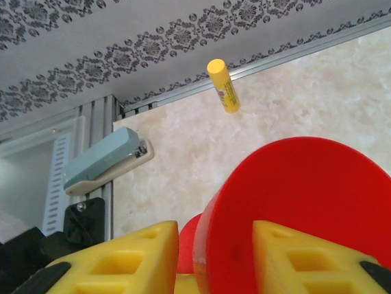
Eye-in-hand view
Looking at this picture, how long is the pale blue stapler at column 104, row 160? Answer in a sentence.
It's about 6 inches long.
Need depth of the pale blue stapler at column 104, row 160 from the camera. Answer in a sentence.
It's 16 inches away.
